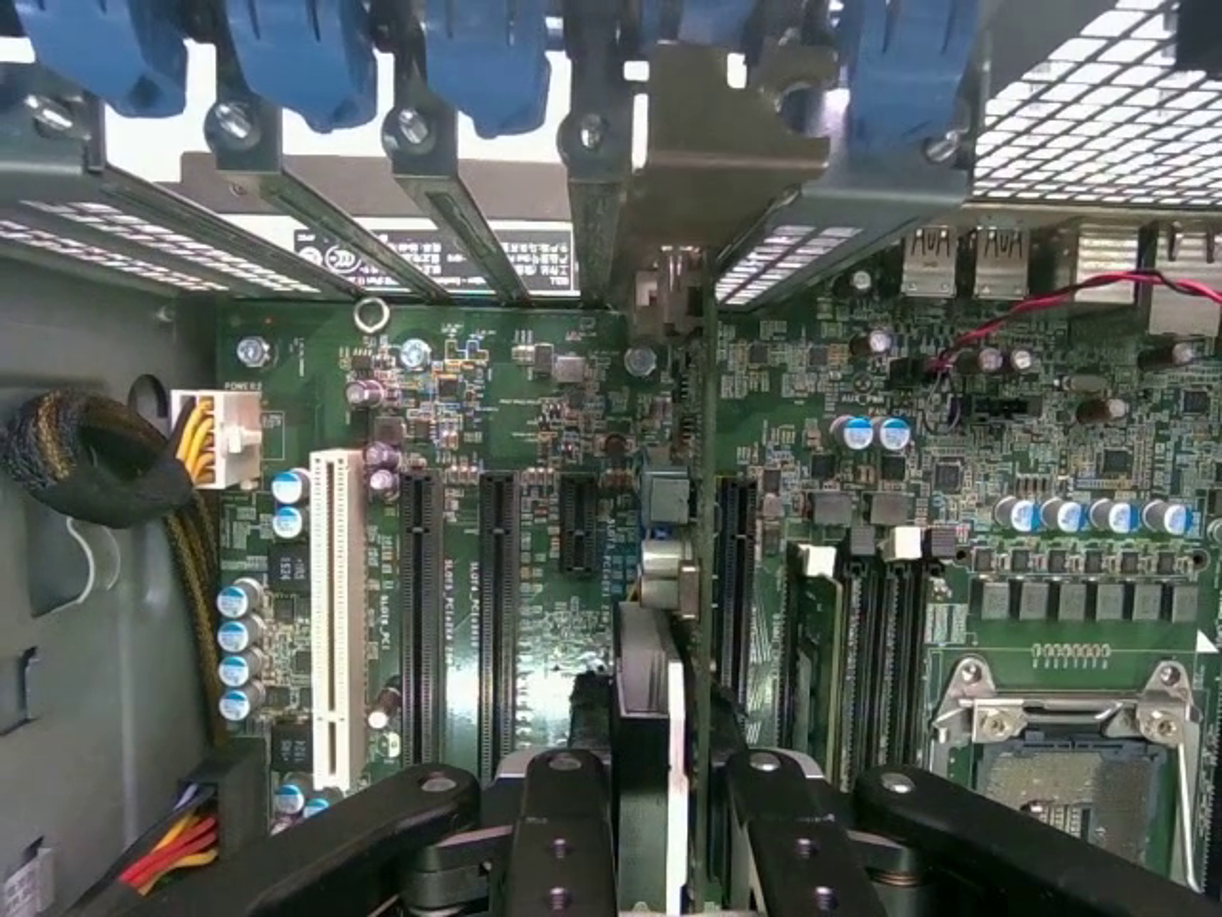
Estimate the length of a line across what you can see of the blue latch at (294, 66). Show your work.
Real size ≈ 1.3 cm
Edges: (241, 66), (377, 66)
Size in the image = 377 − 241 = 136 px
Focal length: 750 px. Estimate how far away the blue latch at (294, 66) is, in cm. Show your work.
Depth = focal length × real size / size in the image = 750 × 1.3 / 136 = 7.2 cm
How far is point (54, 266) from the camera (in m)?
0.14
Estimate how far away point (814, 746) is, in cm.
19.1
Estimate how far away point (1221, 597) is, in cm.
20.5
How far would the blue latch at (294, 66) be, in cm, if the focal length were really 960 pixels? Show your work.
Depth = focal length × real size / size in the image = 960 × 1.3 / 136 = 9.2 cm
